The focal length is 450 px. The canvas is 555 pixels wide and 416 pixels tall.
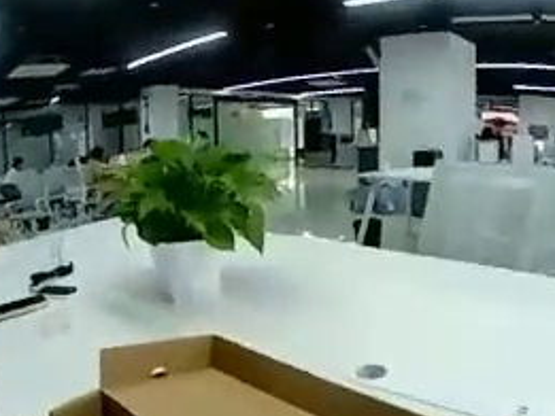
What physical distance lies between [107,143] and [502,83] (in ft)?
16.987

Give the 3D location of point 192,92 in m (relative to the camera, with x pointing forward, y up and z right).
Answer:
(5.626, 1.511, -1.120)

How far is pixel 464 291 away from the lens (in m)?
0.849

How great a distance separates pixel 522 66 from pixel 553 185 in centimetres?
481.4

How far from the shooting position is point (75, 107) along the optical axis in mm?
5564

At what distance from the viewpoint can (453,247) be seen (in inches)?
45.26

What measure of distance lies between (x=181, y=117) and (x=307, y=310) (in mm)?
5215

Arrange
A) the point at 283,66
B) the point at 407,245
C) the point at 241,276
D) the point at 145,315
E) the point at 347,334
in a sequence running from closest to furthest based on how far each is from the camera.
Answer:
the point at 347,334 < the point at 145,315 < the point at 241,276 < the point at 407,245 < the point at 283,66

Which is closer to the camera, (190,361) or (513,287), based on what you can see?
(190,361)

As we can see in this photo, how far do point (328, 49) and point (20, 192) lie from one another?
4166 millimetres

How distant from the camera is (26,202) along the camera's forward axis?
16.449 ft

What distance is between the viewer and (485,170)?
1.130 meters

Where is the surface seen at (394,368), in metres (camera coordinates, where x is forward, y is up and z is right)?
(0.577, -0.222, 0.160)

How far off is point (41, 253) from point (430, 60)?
4.872 m

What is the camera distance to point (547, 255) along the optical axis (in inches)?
38.41

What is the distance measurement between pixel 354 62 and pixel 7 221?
461.7 centimetres

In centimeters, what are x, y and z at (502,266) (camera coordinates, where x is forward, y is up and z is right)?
(105.3, -14.3, 58.3)

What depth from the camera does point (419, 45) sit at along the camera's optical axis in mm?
5033

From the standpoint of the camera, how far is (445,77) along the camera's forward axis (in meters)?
4.964

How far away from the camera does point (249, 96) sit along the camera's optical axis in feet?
18.277

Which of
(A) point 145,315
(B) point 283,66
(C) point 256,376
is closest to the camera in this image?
(C) point 256,376

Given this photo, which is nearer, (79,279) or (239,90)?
(79,279)

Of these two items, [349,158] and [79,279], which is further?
[349,158]
